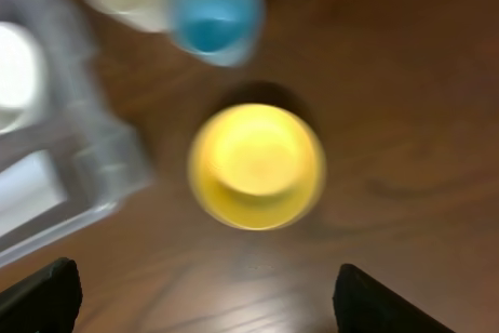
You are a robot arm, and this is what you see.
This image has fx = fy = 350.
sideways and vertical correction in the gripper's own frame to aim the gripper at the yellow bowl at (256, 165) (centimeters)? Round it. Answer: It's 6 centimeters right and 9 centimeters down in the gripper's frame.
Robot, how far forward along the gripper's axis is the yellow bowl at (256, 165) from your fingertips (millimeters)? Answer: Approximately 265 millimeters.
